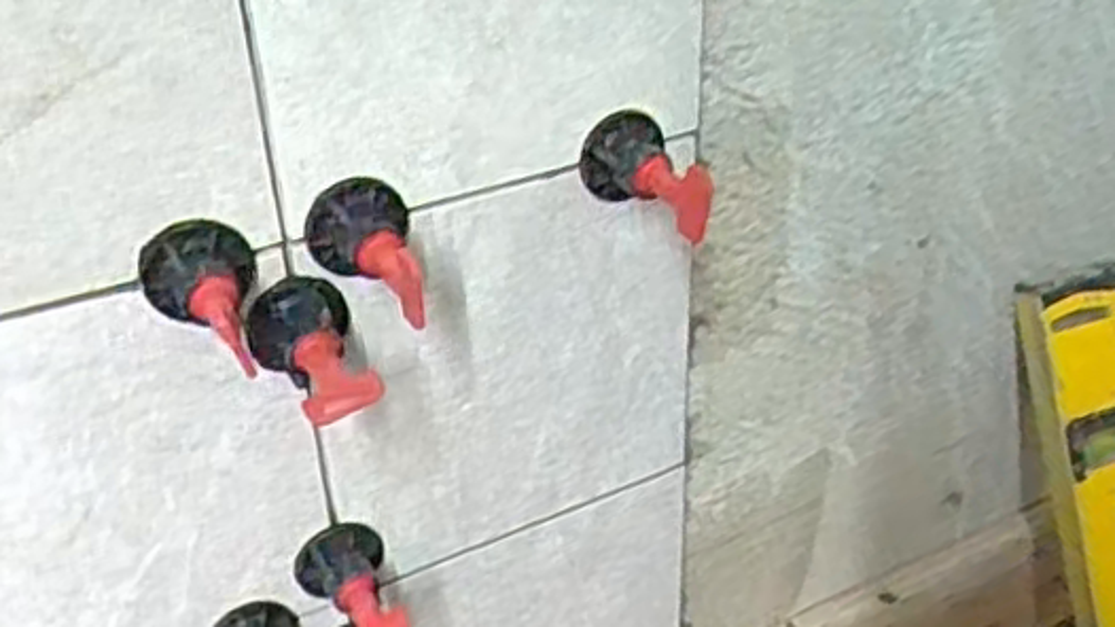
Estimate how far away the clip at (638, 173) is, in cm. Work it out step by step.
Edge pixels: (584, 139), (712, 199)
True span ≈ 4.6 cm
Span in pixels = sqrt((712 - 584)^2 + (199 - 139)^2) = 141 px
Focal length ≈ 1190 px
Distance from the camera = focal length * true span / span in pixels = 1190 * 4.6 / 141 = 38.8 cm
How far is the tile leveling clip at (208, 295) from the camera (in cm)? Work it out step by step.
Edge pixels: (244, 237), (244, 373)
True span ≈ 3.8 cm
Span in pixels = 373 - 237 = 136 px
Distance from the camera = focal length * true span / span in pixels = 1190 * 3.8 / 136 = 33.2 cm
